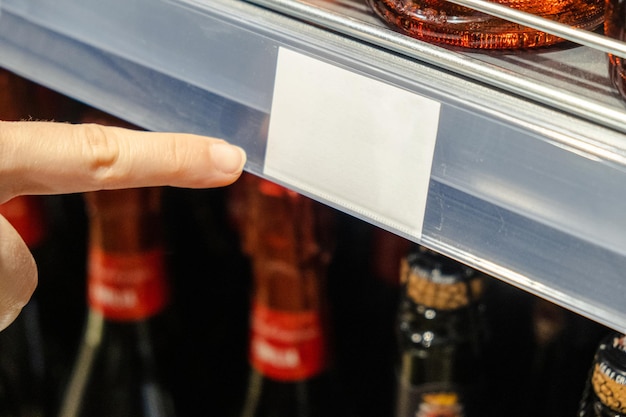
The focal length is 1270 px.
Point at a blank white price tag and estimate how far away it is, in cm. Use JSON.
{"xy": [352, 140], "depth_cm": 33.2}
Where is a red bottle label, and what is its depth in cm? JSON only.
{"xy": [127, 284], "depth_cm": 54.7}
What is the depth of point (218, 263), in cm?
58.4
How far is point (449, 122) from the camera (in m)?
0.32
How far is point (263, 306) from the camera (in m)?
0.50
